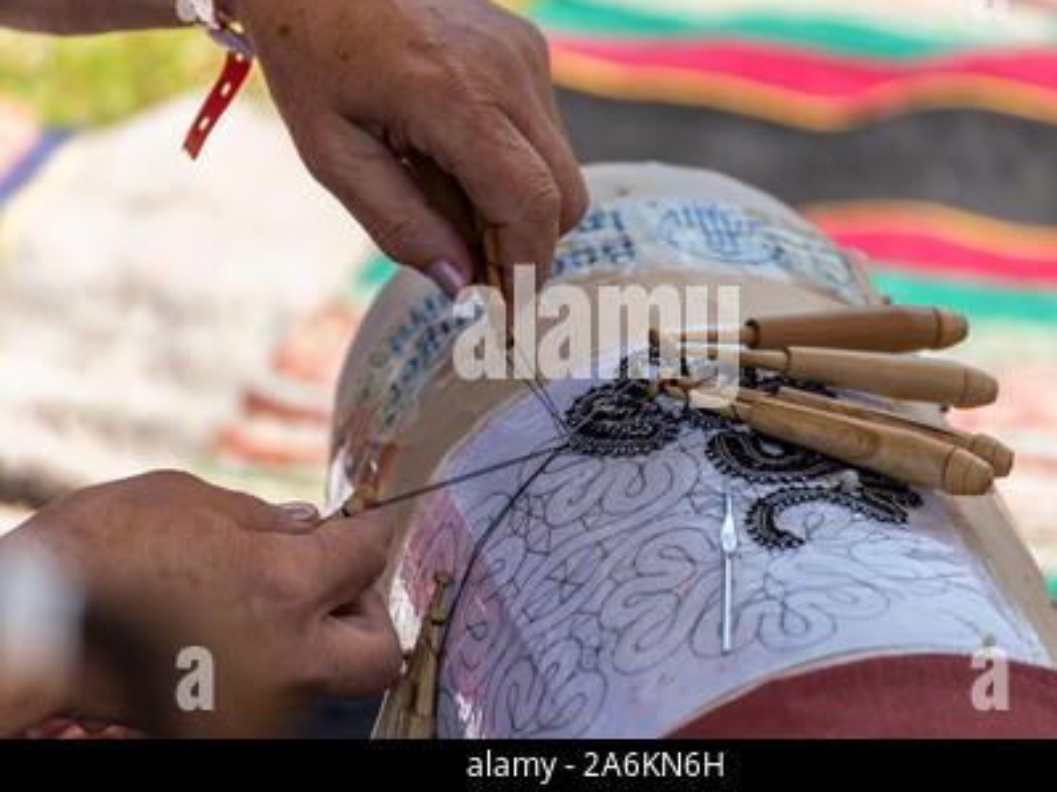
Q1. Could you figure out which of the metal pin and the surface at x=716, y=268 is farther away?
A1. The surface at x=716, y=268, it's more distant.

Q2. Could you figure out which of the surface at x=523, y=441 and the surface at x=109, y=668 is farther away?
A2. The surface at x=523, y=441, it's more distant.

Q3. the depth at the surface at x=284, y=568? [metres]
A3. It's about 0.727m away.

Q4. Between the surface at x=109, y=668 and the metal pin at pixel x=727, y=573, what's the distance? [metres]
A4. approx 0.191m

